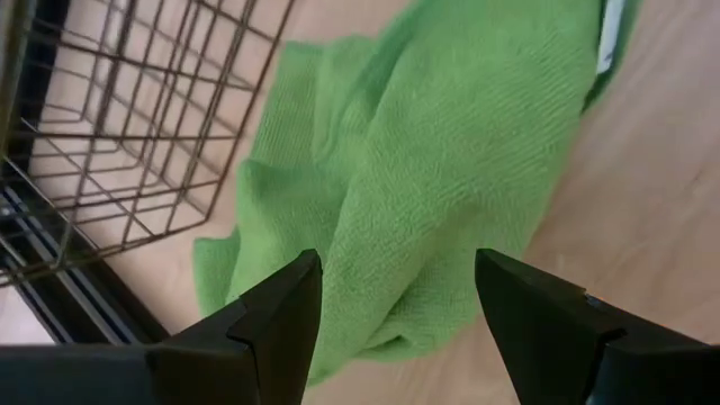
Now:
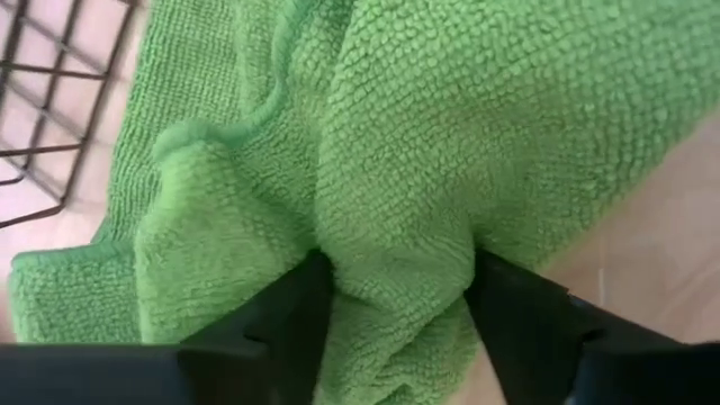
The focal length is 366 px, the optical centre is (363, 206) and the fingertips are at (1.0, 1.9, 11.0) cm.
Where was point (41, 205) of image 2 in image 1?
[195, 219]
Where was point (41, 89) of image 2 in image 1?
[195, 146]
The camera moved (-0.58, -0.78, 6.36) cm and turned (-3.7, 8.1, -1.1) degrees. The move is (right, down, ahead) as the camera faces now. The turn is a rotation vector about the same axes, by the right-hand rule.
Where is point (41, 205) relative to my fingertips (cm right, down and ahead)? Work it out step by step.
Match in image 1: (195, 219)
Lens distortion: small
Corrected for the turn = (195, 219) rotated by (3.7, -8.1, 1.1) degrees = (127, 191)
Disparity in x = 127 - 41 = 86 px
Pixels from centre = 127 - 363 = -236 px
Depth = (focal length · move right - pixels from centre · move ahead) / disparity = (366 · (-0.58) - (-236) · 6.36) / 86 = (-212.28 - (-1500.96)) / 86 = 1288.68 / 86 = 15.0 cm
Right of the camera ≈ -13.4 cm
Down from the camera ≈ -0.1 cm
From the fingertips = (right, down, depth) - fingertips = (-13.4, -0.1, 15.0) - (1.0, 1.9, 11.0) = (-14.4, -2.0, 4.0) cm
Would closing now pinch that exact spot? no
